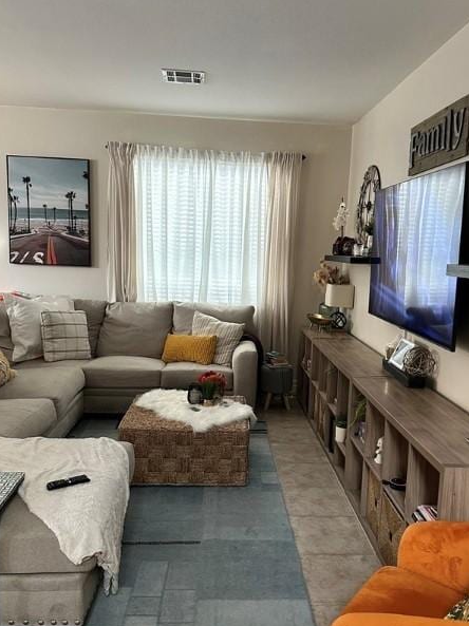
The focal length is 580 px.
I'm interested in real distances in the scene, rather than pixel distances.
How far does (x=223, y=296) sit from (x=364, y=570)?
10.5ft

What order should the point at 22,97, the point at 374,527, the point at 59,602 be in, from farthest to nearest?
the point at 22,97
the point at 374,527
the point at 59,602

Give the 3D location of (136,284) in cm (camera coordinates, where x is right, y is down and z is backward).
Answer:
(-87, -25, -526)

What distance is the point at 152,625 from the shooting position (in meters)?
2.13

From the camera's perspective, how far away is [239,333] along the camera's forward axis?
4762mm

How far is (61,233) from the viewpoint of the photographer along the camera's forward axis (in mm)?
5224

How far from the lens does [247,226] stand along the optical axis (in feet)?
17.2

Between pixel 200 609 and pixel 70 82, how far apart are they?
3567mm

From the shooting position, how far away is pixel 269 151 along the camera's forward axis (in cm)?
522

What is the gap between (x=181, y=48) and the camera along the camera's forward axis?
10.9 feet

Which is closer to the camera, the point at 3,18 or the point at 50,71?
the point at 3,18

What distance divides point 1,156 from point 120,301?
1.59 metres

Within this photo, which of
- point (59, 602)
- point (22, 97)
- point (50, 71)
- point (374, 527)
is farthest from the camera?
point (22, 97)

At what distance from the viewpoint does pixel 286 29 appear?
2.96m

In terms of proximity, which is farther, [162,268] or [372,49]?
[162,268]

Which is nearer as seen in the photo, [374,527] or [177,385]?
[374,527]

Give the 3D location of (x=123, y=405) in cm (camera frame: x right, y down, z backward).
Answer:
(-86, 72, -447)

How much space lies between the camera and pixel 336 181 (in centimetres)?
529

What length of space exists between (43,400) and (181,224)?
224cm

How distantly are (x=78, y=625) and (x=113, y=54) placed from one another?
3.02 m

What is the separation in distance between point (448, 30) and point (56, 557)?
2.92 metres

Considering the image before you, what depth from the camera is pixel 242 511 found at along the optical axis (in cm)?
305

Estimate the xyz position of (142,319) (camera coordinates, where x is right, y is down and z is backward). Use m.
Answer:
(-0.78, 0.06, -4.96)
